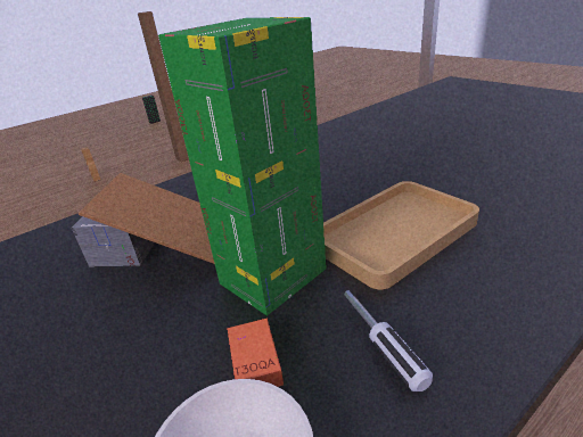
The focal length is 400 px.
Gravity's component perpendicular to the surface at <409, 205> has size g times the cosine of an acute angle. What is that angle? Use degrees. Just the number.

0

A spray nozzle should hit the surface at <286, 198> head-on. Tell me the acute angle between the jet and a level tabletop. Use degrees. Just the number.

0

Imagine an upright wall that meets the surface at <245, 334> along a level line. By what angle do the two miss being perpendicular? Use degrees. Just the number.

0

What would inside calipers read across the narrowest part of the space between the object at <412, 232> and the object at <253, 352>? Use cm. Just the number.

10.5

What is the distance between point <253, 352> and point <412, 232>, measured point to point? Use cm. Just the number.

23.0

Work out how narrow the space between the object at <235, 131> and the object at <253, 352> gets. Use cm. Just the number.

2.0

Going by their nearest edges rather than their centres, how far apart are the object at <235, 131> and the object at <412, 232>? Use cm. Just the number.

1.2

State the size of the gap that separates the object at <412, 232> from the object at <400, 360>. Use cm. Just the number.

2.6

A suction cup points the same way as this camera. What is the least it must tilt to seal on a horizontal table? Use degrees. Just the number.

58

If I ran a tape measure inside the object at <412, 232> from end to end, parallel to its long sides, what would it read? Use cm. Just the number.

16.2

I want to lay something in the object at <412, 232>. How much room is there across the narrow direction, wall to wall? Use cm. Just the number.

9.8

